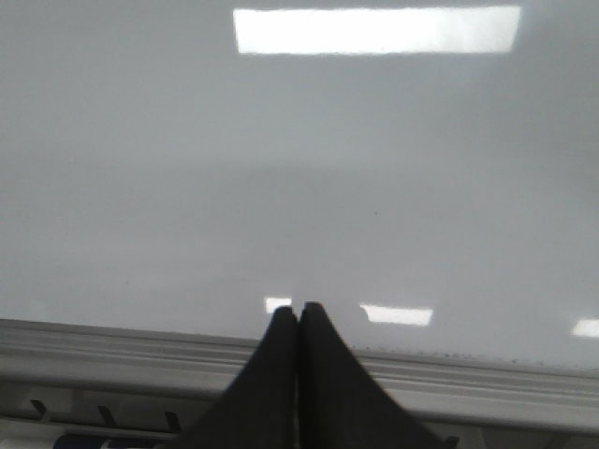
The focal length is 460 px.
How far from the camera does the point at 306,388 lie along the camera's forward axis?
0.091m

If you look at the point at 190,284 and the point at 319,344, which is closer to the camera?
the point at 319,344

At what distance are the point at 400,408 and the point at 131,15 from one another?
247mm

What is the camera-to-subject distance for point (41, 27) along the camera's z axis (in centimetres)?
24.5

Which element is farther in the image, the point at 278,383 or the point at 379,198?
the point at 379,198

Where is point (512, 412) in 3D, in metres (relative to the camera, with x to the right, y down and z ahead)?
(0.099, 0.094, 0.219)

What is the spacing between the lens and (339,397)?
0.244ft

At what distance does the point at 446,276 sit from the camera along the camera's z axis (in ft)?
0.774

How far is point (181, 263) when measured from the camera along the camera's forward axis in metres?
0.245

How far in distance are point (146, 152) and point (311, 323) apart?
6.96 inches

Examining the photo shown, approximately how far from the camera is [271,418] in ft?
0.223

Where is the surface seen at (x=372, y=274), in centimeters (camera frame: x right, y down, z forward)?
(3.7, 3.1, 24.0)

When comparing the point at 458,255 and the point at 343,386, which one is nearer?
the point at 343,386

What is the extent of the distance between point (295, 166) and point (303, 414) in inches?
6.28

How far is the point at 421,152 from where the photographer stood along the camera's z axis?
0.238 meters

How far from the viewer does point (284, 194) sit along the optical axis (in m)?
0.242

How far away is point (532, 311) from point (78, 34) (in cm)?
27.7
